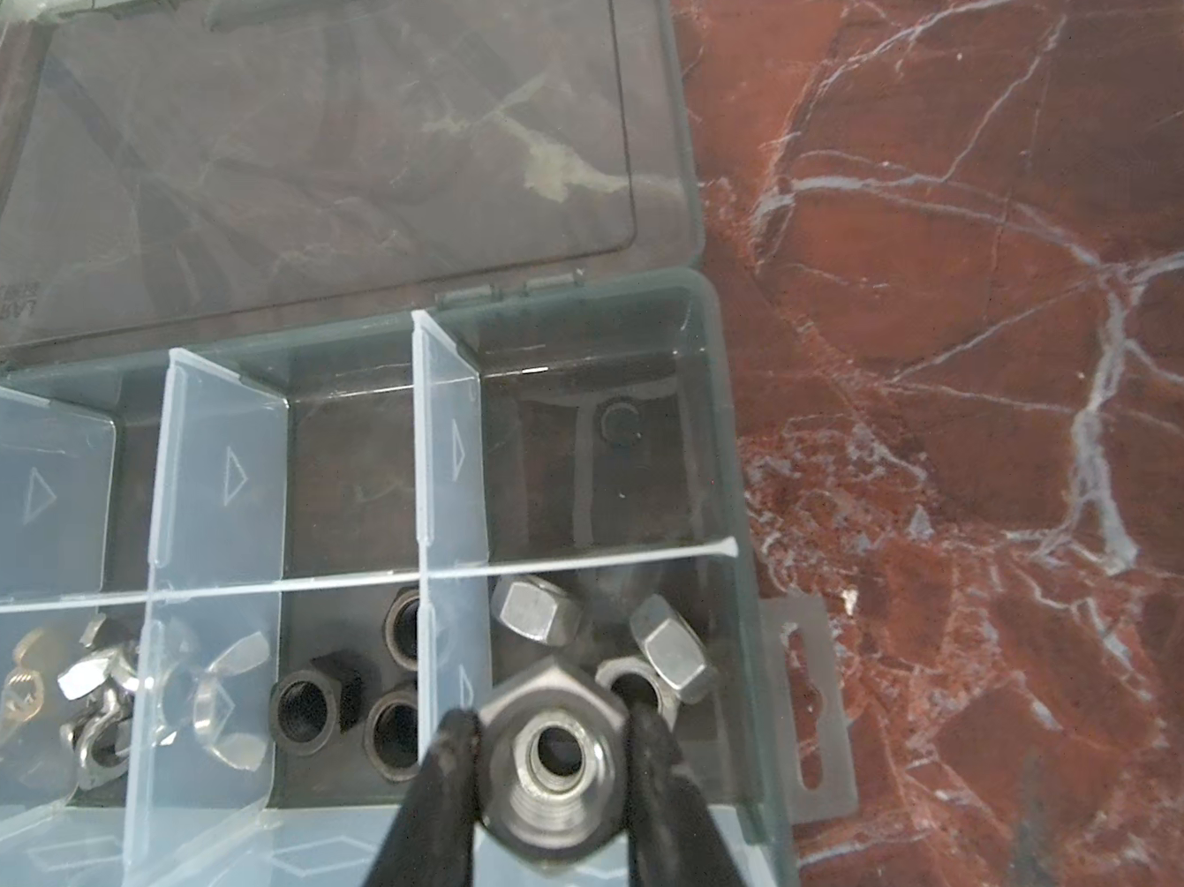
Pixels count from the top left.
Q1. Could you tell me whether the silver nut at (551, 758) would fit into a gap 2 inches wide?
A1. yes

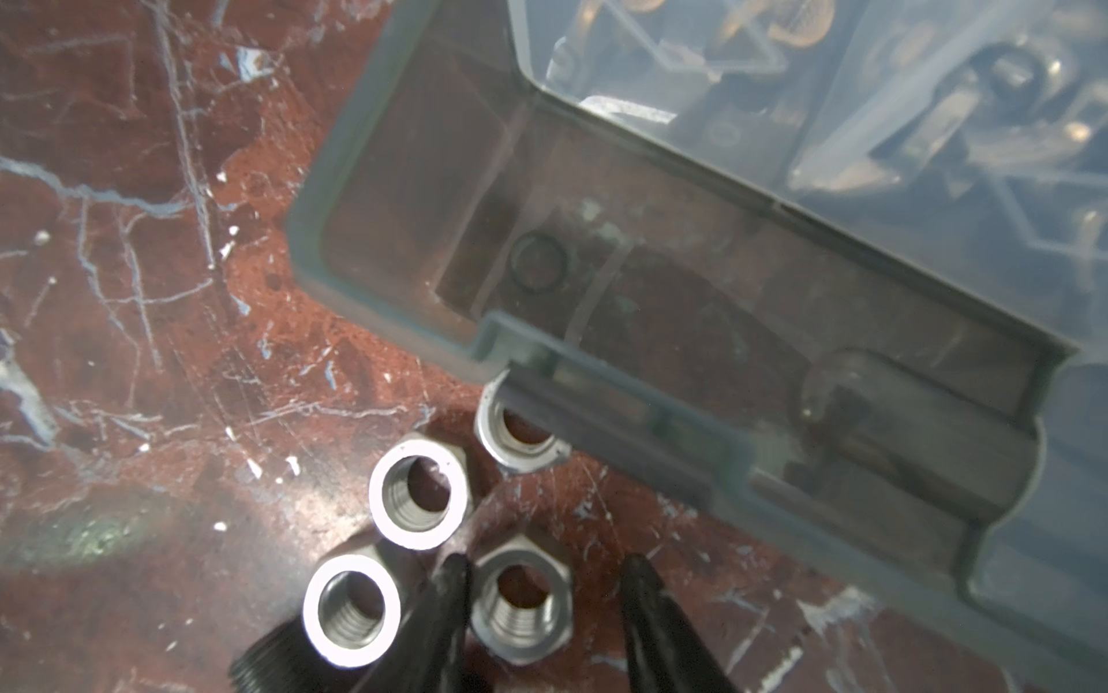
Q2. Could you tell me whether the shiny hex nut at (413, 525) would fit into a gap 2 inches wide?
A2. yes

